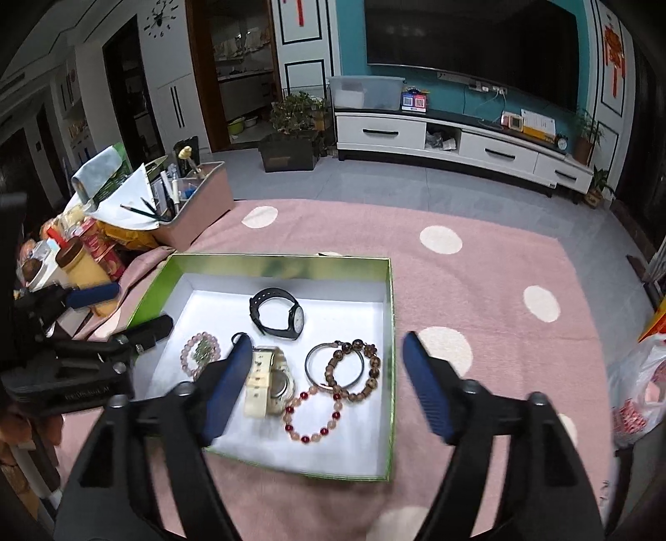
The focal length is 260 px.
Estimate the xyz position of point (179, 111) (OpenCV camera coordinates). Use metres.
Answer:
(-1.576, -1.675, 1.970)

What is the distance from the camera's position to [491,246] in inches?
14.34

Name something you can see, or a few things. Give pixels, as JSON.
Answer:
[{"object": "cream watch", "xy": [271, 381]}, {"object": "thin bangle", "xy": [316, 366]}, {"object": "red bead bracelet", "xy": [312, 416]}, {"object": "brown bead bracelet", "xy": [354, 371]}]

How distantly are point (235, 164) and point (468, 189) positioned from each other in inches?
70.37

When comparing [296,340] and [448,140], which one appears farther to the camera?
[448,140]

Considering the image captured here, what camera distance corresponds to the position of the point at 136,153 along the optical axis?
2.685 meters

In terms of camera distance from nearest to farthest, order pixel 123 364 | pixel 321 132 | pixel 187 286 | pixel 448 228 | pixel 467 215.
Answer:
pixel 123 364 → pixel 187 286 → pixel 448 228 → pixel 467 215 → pixel 321 132

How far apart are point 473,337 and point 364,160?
1.671 m

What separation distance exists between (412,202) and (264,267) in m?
1.190

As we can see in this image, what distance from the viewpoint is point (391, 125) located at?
1.425 m

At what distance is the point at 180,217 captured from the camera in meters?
0.387

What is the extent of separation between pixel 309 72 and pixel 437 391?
211.6 centimetres

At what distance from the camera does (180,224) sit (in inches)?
15.40

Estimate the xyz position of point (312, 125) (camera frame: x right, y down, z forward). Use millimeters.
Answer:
(-122, -1073, 1690)

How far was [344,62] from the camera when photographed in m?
1.420

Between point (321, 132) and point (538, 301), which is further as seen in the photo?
point (321, 132)

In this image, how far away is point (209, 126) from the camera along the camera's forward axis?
2.090 m

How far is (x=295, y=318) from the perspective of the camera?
270 mm
